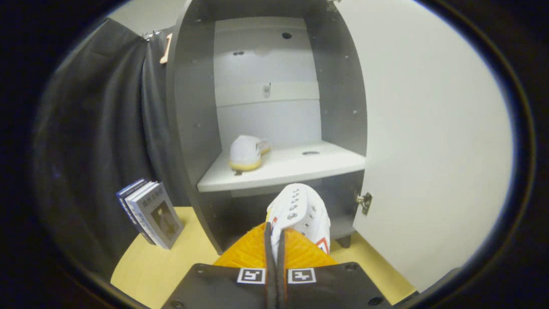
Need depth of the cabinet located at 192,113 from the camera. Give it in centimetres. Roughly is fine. 29
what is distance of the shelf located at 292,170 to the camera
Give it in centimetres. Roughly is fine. 31
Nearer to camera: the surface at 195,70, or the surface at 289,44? surface at 195,70
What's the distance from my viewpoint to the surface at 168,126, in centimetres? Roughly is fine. 75
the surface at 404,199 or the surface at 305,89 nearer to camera surface at 404,199
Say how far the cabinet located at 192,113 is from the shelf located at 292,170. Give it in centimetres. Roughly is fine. 23
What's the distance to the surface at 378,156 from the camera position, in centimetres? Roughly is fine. 26
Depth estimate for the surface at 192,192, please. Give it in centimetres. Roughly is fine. 25
